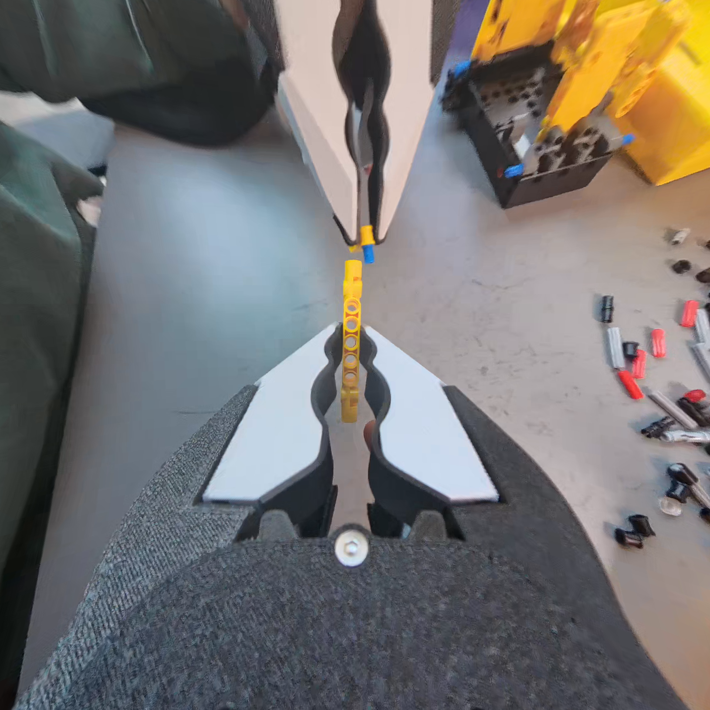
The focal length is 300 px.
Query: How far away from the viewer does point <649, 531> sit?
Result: Somewhere near 13.9 centimetres.
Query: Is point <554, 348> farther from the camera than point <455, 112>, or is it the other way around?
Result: That would be point <455, 112>.
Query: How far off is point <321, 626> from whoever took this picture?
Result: 4.3 centimetres or so.
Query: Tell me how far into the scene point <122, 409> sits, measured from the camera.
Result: It's 18.4 centimetres away.
